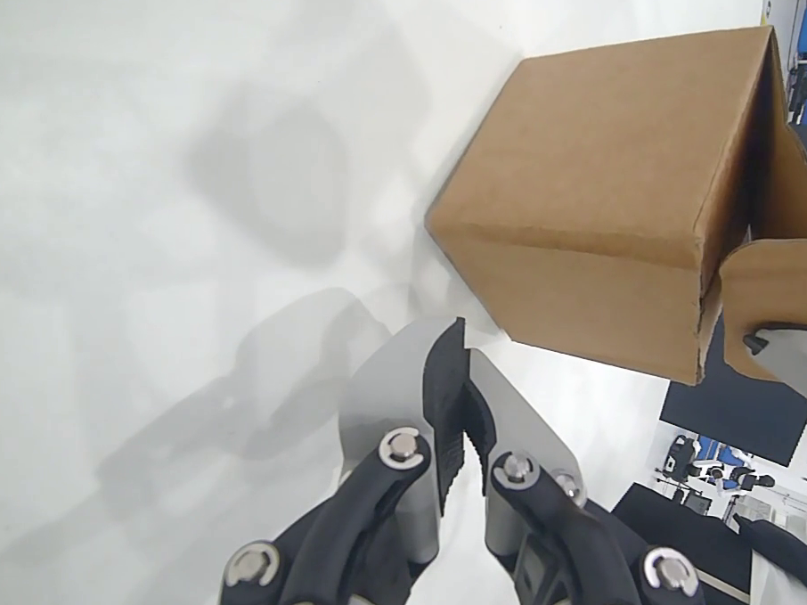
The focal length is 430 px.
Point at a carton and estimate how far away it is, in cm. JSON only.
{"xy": [618, 211], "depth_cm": 10.6}
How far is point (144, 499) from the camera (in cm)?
9.6
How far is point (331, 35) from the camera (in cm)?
10.1
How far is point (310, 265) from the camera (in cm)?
11.4
